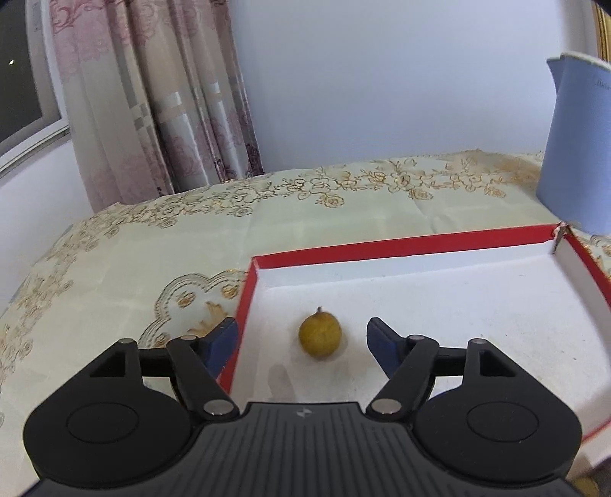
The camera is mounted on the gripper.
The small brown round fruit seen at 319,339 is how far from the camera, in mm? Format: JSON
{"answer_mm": 184}
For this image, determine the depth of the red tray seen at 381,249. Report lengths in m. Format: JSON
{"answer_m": 0.237}
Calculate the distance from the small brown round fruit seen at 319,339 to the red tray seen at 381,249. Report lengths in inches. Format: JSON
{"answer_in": 3.9}
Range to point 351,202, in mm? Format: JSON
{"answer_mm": 358}
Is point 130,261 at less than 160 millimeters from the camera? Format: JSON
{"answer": false}
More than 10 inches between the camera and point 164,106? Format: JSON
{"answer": true}
